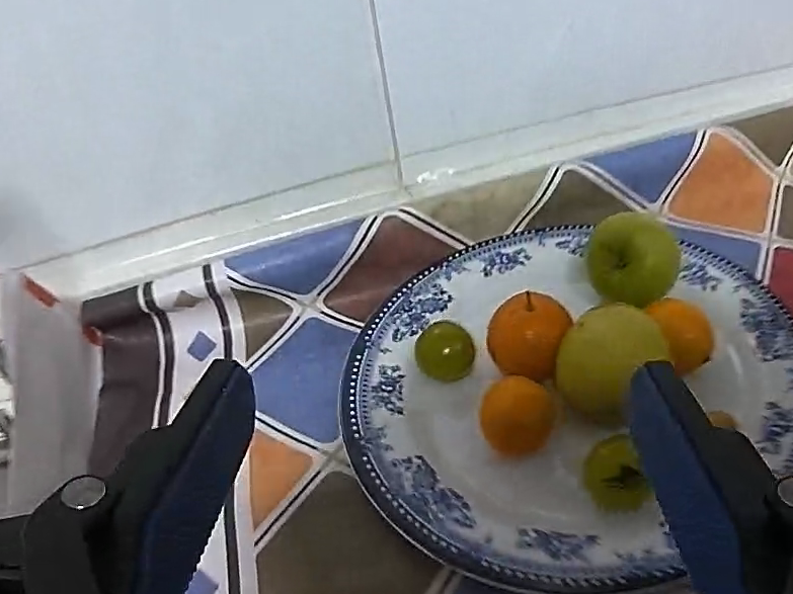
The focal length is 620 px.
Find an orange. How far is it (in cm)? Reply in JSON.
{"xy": [518, 416], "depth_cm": 23.5}
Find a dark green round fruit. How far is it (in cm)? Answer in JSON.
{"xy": [445, 352], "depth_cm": 27.6}
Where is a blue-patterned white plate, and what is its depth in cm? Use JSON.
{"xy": [524, 526], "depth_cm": 21.0}
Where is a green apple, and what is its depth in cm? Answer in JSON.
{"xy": [636, 256], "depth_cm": 28.8}
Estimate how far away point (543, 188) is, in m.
0.357
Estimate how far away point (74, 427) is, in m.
0.258
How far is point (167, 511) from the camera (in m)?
0.073
